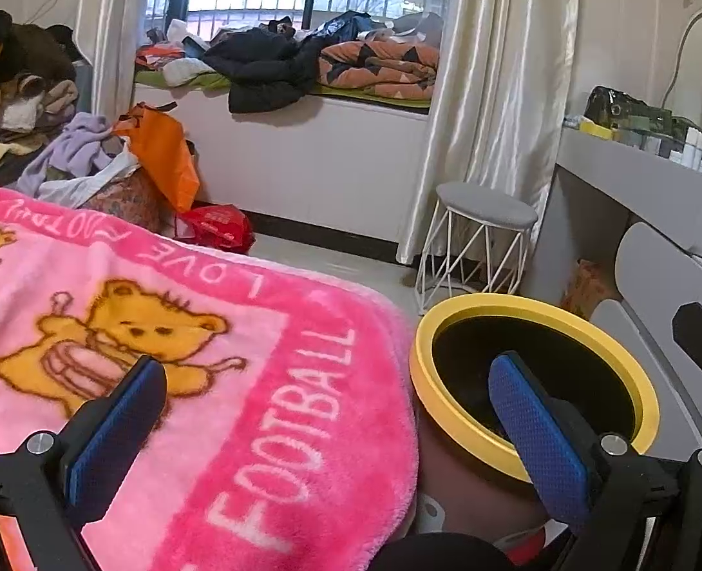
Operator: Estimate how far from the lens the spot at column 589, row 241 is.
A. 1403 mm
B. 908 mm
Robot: A. 1403 mm
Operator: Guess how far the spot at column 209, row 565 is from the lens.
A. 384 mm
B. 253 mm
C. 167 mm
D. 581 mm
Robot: C. 167 mm
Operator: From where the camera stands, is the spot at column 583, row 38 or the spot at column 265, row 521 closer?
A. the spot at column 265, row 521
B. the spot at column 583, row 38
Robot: A. the spot at column 265, row 521
